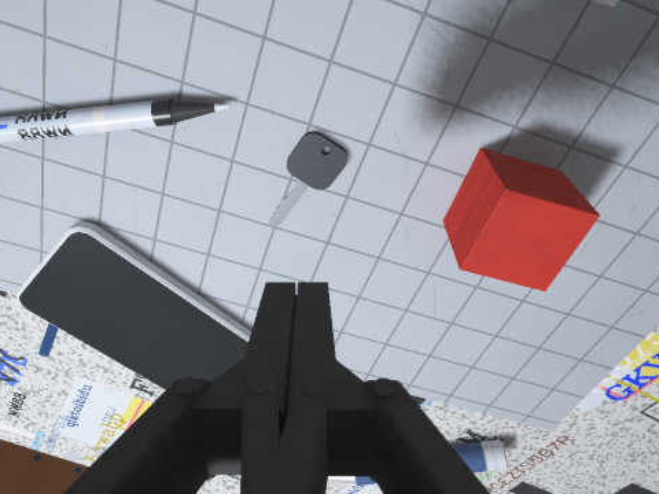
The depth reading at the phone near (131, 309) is 26.7 cm.
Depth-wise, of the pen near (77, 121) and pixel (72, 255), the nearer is the pen near (77, 121).
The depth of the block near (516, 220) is 19.5 cm.
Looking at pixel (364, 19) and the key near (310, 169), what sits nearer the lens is pixel (364, 19).
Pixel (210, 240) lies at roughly 25.0 cm from the camera.
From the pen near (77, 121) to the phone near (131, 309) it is 10.8 cm.
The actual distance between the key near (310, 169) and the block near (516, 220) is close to 9.1 cm.
